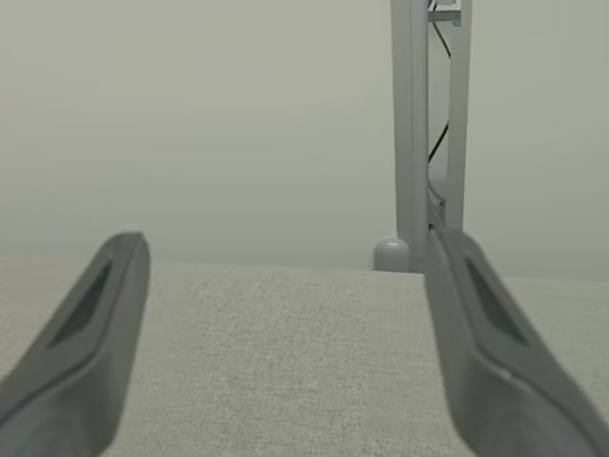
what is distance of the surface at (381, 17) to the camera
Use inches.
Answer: Looks like 25.6 inches.
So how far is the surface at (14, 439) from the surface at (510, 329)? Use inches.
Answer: 2.3 inches
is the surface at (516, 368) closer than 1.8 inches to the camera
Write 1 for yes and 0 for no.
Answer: 0
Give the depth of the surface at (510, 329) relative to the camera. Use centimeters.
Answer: Roughly 8.9 centimeters from the viewpoint.
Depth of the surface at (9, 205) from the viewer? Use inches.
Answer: Around 32.1 inches.
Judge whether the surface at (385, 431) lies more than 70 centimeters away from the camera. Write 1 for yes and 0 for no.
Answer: 0
